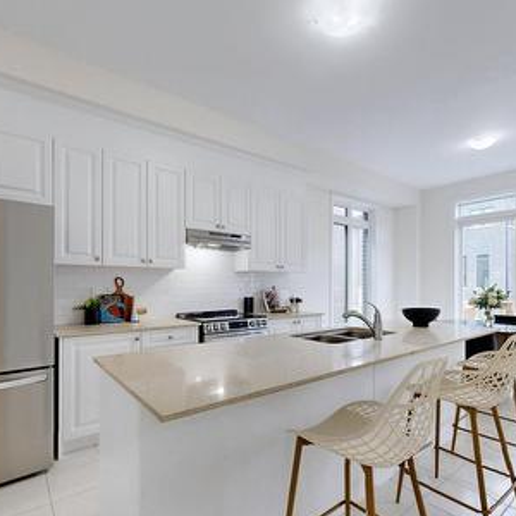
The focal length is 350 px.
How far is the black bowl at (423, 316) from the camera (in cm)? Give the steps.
Opposite edges: (401, 312), (440, 312)
Real size ≈ 32.2 cm
Apparent size = 440 − 401 = 39 px
Distance = focal length × real size ÷ apparent size = 350 × 32.2 ÷ 39 = 289.0 cm
